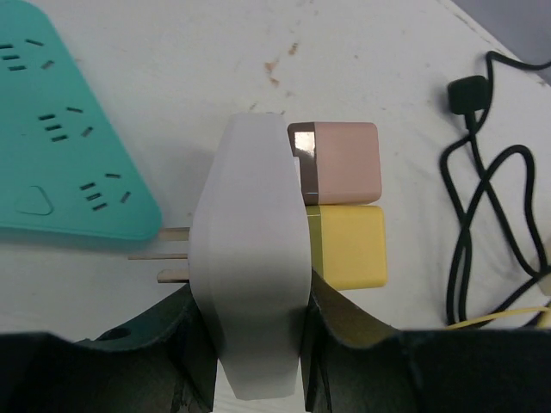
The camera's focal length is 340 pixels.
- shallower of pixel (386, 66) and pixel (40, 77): Pixel (40, 77).
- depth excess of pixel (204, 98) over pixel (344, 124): 3.4 in.
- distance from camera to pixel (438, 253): 12.6 in.
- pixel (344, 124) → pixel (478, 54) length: 14.1 in.
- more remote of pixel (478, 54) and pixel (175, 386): Pixel (478, 54).
